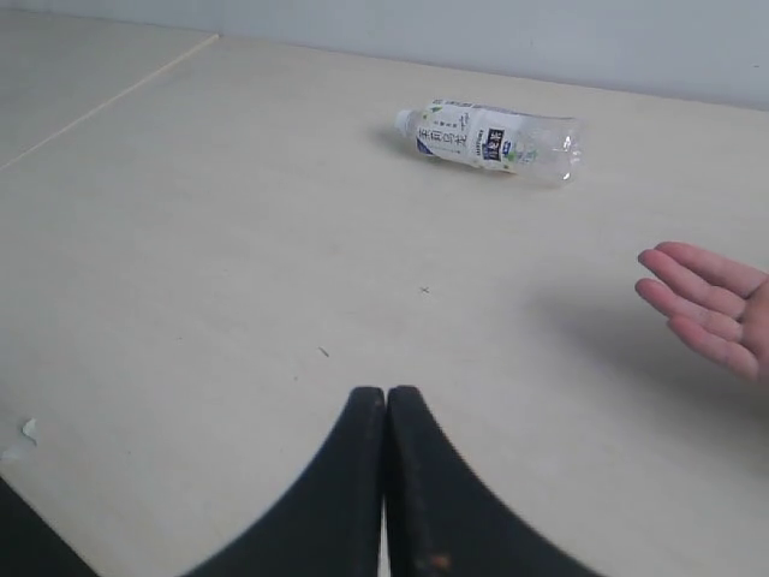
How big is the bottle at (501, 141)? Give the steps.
True span ≈ 20.7 cm
Edge pixels: (396, 127), (580, 153)
Span in pixels = √((580 - 396)² + (153 - 127)²) = 186 px
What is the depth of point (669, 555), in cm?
34.8
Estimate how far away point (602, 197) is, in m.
0.572
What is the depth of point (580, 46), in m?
0.688
